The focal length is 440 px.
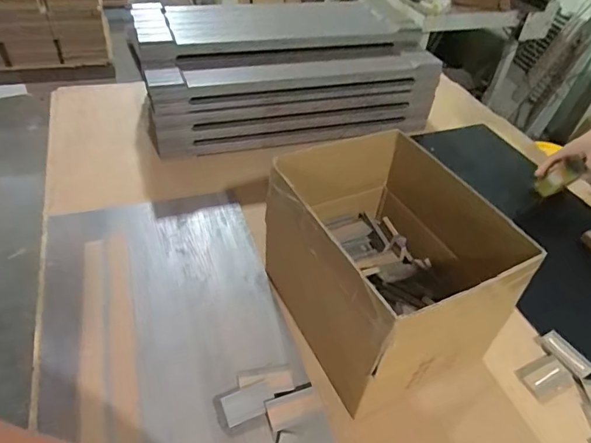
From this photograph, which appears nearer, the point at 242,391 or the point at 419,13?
the point at 242,391

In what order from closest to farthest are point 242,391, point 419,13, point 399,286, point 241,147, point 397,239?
1. point 242,391
2. point 399,286
3. point 397,239
4. point 241,147
5. point 419,13

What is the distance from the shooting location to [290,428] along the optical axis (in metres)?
0.598

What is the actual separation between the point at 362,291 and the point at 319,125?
0.681 m

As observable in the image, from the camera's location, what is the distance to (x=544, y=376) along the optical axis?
702 millimetres

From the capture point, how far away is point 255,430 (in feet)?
1.951

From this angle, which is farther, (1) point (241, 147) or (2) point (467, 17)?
(2) point (467, 17)

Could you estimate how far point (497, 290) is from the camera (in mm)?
527

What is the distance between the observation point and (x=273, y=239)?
2.244 ft

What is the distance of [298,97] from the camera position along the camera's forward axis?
1040 millimetres

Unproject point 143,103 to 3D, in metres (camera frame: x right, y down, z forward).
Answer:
(-0.402, -0.313, 1.171)

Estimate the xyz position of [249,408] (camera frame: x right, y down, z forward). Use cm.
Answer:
(-6.3, 25.8, 60.8)

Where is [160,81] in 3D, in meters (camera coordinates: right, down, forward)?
(-0.280, -0.290, 0.920)

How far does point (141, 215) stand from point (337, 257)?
0.475 meters

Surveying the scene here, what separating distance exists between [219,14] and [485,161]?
738mm

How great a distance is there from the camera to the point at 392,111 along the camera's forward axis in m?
1.151

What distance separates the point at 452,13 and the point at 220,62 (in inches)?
65.49

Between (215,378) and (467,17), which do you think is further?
(467,17)

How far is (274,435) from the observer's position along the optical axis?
1.944ft

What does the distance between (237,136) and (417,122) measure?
0.502 meters

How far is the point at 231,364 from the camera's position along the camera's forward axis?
25.99 inches

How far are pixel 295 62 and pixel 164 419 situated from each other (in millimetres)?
808

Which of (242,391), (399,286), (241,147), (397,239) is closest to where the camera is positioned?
(242,391)
